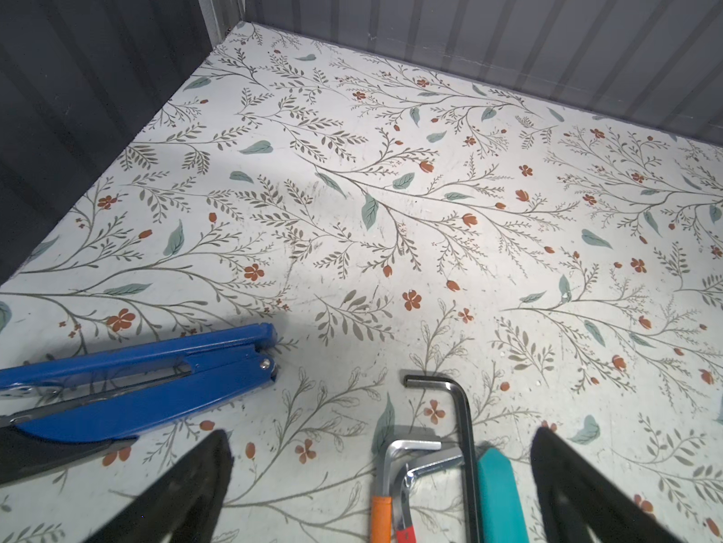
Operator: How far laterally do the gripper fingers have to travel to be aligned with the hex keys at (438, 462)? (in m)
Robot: Looks like 0.04 m to the right.
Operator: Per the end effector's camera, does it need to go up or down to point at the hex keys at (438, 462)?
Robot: Needs to go down.
